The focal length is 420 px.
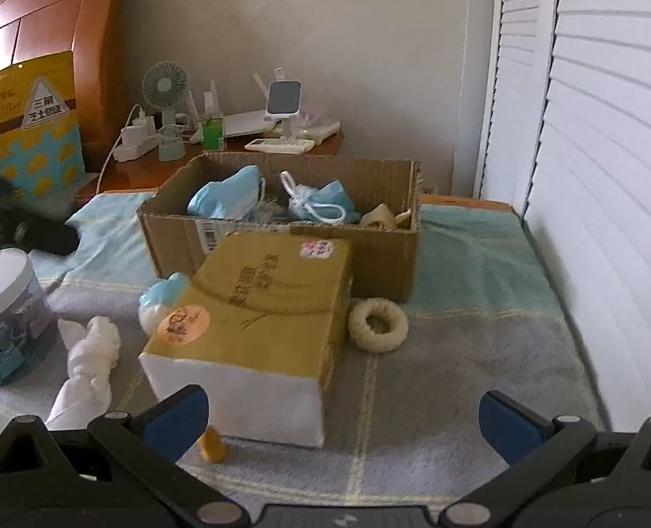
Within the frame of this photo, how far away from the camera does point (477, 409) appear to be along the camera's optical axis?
0.223 metres

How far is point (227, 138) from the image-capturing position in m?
0.922

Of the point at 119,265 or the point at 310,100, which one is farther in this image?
the point at 310,100

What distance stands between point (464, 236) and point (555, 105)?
0.571 feet

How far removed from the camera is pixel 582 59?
0.288 meters

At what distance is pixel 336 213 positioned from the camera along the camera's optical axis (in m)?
0.343

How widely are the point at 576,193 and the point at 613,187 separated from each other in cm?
6.9

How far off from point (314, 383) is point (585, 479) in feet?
0.434

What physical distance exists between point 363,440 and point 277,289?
3.85 inches

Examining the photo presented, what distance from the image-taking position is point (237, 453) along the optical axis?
0.213 meters

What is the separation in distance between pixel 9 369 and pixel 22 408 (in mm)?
40

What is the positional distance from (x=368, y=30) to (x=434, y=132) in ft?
0.960

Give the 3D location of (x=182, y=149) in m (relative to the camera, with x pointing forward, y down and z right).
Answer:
(0.845, -0.248, -0.307)

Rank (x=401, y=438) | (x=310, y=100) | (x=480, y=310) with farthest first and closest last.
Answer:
(x=310, y=100)
(x=480, y=310)
(x=401, y=438)

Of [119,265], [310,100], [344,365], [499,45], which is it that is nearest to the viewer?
[344,365]

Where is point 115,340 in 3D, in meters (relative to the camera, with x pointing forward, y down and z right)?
(0.262, 0.050, -0.145)

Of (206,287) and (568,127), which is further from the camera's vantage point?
(568,127)

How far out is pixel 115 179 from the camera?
2.526 feet

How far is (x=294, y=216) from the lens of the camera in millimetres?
363

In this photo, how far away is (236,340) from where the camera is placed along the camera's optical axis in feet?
0.667

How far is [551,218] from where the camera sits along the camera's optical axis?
37.9 centimetres

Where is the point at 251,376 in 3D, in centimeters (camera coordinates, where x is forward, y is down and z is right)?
(19.0, 5.2, -3.5)

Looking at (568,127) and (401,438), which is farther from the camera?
(568,127)
